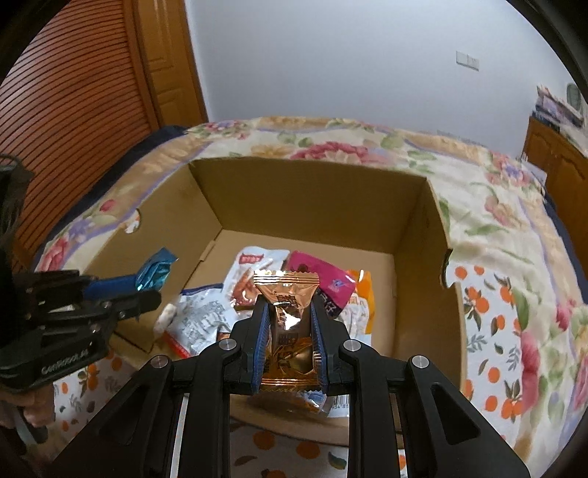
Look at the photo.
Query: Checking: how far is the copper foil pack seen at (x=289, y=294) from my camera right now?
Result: 11.8 cm
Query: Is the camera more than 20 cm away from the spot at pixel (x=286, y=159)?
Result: yes
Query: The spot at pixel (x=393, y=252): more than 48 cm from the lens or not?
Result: no
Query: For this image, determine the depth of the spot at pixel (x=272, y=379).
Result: 9.0 cm
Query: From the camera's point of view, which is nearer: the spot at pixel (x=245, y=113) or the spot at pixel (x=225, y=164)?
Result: the spot at pixel (x=225, y=164)
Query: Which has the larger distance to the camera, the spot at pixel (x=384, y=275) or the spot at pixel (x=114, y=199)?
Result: the spot at pixel (x=114, y=199)
